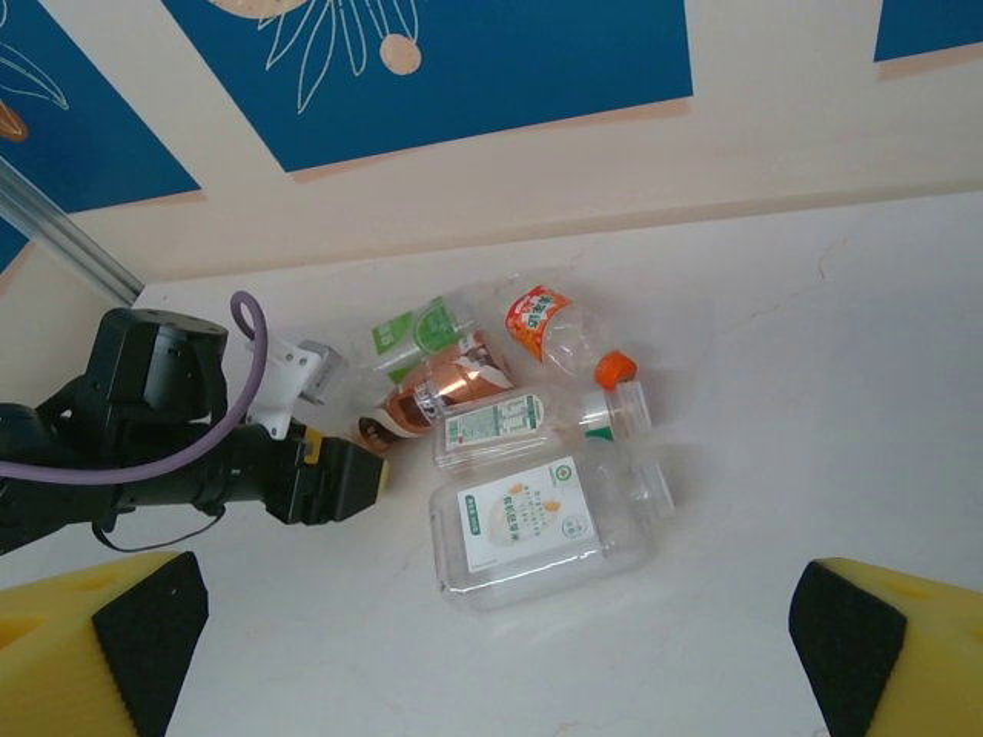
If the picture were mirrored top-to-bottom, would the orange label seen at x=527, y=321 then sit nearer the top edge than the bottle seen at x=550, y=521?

no

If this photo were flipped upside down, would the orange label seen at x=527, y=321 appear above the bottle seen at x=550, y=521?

no

